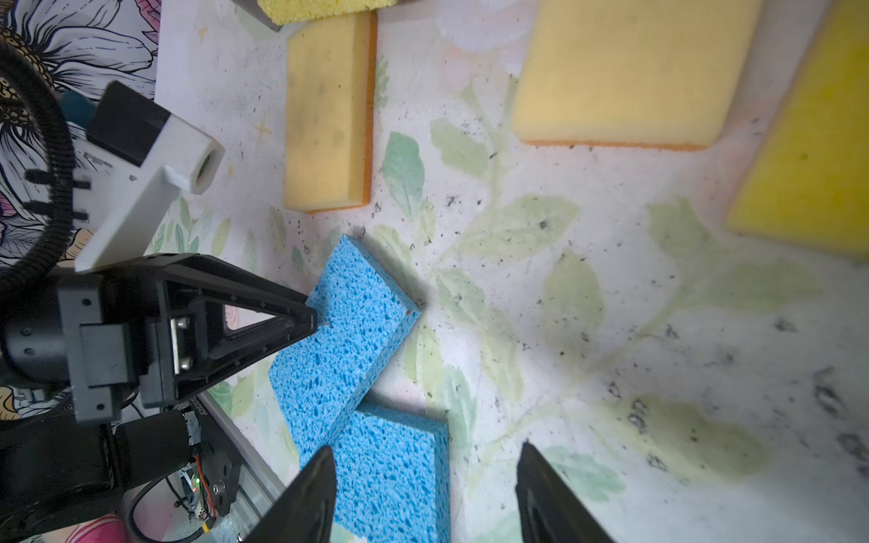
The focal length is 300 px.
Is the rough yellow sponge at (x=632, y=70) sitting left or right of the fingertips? right
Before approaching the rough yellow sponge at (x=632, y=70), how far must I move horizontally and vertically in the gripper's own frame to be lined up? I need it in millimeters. 73 mm to the right / 103 mm up
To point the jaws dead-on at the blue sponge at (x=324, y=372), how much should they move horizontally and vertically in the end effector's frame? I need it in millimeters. 63 mm to the left / 45 mm down
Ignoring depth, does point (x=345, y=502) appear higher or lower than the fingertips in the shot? lower
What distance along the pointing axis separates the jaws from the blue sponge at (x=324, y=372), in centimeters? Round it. approx. 9 cm
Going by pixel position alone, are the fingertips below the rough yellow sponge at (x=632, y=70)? yes
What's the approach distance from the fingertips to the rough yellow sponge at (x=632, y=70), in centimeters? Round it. approx. 6 cm
